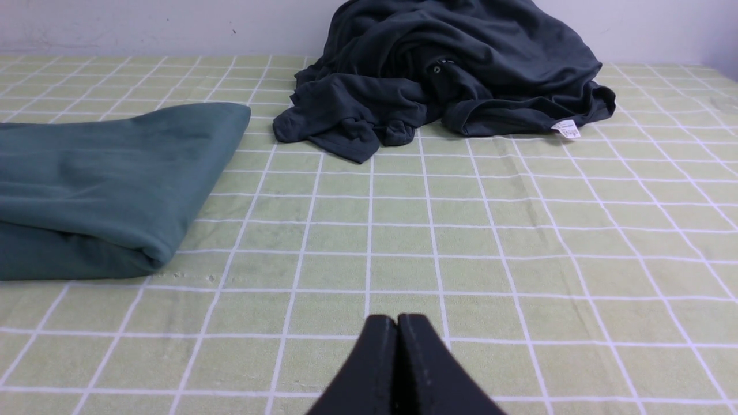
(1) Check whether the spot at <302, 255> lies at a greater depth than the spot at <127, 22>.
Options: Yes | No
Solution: No
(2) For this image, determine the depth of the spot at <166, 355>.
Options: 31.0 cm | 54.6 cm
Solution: 31.0 cm
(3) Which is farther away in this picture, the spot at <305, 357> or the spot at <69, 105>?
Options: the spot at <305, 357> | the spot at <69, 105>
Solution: the spot at <69, 105>
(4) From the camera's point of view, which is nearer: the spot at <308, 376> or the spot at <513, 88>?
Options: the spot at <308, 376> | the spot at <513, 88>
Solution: the spot at <308, 376>
